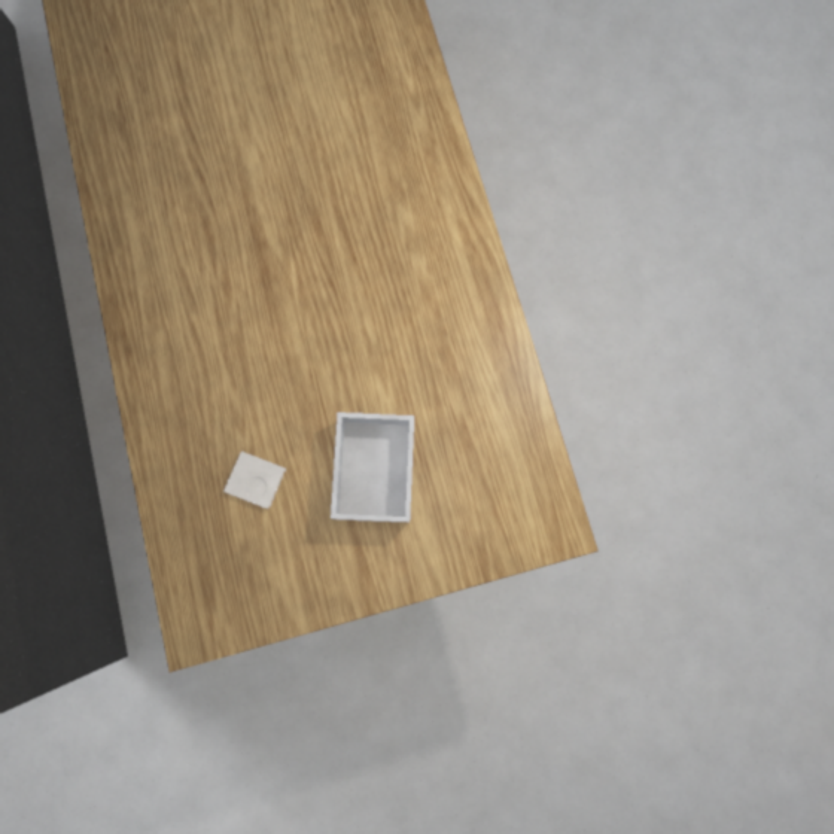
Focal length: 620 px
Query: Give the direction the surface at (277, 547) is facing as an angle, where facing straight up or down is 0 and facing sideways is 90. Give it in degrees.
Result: 0
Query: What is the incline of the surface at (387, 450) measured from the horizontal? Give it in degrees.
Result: 0
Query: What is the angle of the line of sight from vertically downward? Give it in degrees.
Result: 11
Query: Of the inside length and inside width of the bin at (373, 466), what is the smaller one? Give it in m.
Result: 0.094
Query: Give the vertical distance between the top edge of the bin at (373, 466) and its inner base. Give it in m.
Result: 0.044
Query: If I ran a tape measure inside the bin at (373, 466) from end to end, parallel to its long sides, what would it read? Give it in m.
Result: 0.132
